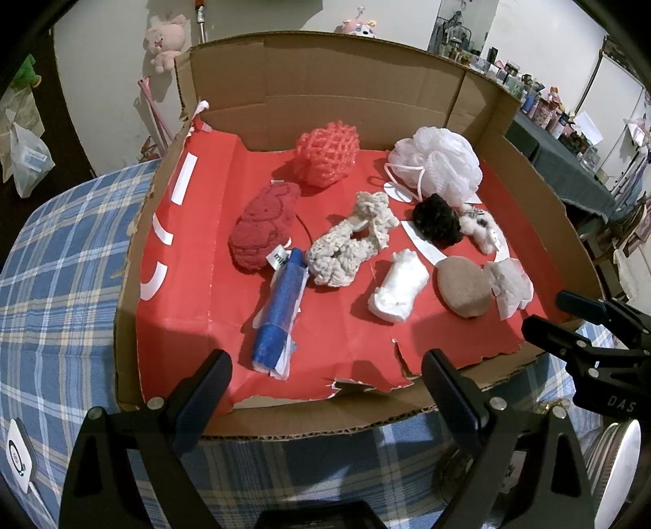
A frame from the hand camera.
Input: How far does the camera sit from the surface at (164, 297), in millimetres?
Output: 127mm, roughly.
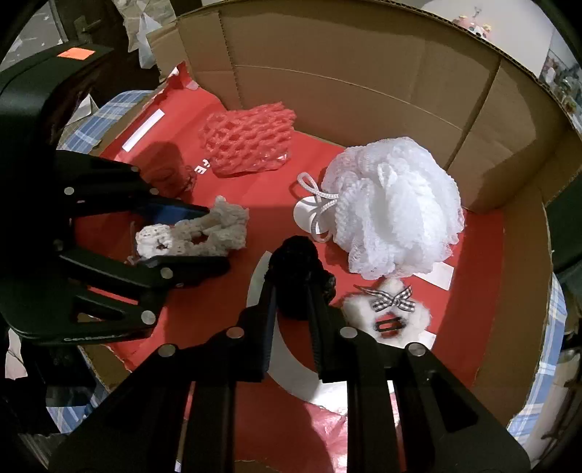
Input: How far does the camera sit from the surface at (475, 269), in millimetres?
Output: 130mm, roughly.
